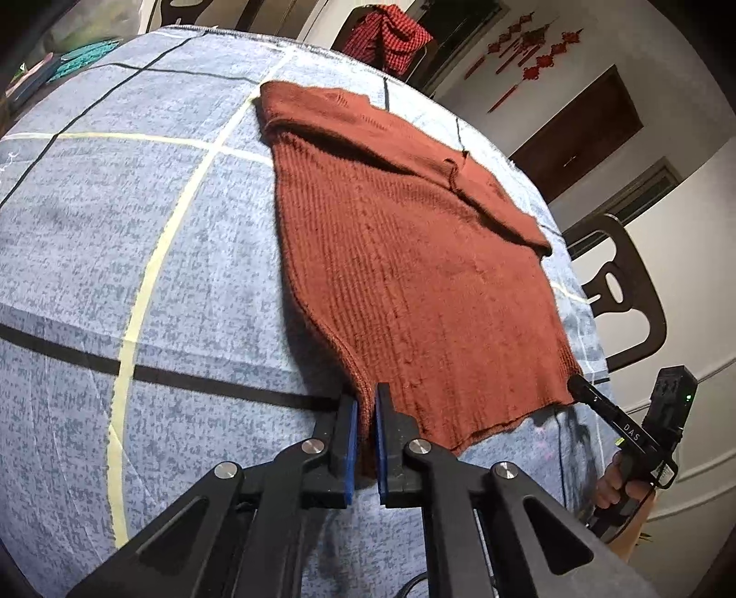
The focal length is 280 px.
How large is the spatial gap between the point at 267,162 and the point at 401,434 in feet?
0.615

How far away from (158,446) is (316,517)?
0.072 m

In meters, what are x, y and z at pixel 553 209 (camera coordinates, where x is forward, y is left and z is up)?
(2.379, -2.041, 1.147)

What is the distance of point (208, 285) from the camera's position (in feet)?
0.387

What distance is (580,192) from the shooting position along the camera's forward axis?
6.757 feet

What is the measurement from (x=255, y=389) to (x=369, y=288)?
83 millimetres

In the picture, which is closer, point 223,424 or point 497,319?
point 223,424

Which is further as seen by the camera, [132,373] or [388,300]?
[388,300]

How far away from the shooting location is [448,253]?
0.699 ft

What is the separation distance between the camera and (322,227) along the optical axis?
0.527 feet

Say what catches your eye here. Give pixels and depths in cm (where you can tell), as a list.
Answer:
- blue checked tablecloth (115, 239)
- rust-brown knitted sweater (414, 258): 19.0 cm

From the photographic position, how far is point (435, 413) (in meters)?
0.143

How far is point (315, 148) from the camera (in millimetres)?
187

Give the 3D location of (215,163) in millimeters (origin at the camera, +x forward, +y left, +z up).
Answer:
(147, 96, 100)

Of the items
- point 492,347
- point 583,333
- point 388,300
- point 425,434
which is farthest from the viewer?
point 583,333

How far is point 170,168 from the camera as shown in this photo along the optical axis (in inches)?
5.06

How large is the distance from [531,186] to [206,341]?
27.93 inches

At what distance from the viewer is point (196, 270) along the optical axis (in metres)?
0.117
